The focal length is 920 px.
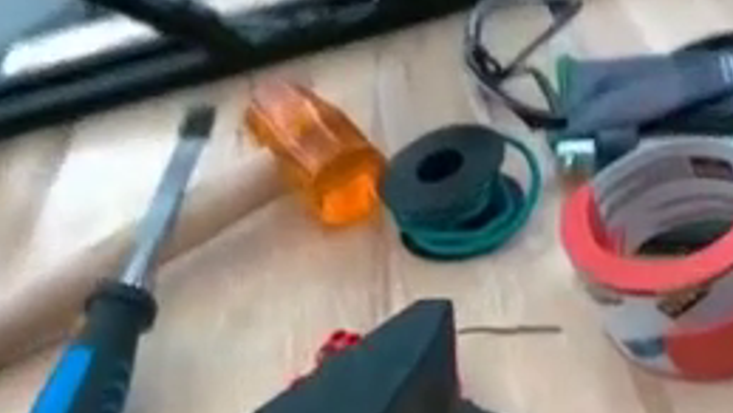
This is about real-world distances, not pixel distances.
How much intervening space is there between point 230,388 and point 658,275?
0.208m

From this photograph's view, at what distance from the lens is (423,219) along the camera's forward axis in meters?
0.442

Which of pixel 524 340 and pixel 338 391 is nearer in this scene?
pixel 338 391

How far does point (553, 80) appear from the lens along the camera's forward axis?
1.844 feet

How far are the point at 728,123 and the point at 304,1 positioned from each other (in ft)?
1.288

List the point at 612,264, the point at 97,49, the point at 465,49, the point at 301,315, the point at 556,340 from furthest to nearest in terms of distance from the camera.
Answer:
the point at 97,49
the point at 465,49
the point at 301,315
the point at 556,340
the point at 612,264

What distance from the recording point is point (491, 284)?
1.417 feet

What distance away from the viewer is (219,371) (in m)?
0.447

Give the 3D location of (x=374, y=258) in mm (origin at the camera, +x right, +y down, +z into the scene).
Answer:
(7, 27, 477)

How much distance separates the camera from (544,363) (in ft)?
1.252

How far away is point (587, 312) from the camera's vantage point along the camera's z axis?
0.396 metres

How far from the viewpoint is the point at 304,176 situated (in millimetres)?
497

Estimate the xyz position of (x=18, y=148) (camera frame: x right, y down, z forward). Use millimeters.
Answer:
(-242, -42, 710)

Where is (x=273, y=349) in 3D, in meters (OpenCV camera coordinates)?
(-0.041, 0.067, 0.447)

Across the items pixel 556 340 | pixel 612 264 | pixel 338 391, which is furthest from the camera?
pixel 556 340

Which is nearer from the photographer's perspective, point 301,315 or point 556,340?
point 556,340

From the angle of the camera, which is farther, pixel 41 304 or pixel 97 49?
pixel 97 49

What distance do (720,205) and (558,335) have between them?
0.092 metres

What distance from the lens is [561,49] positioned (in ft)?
1.942

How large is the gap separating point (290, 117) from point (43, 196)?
202mm

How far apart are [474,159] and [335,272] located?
0.301 feet

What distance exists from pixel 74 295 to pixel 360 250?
0.146 m

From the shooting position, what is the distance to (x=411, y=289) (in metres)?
0.447
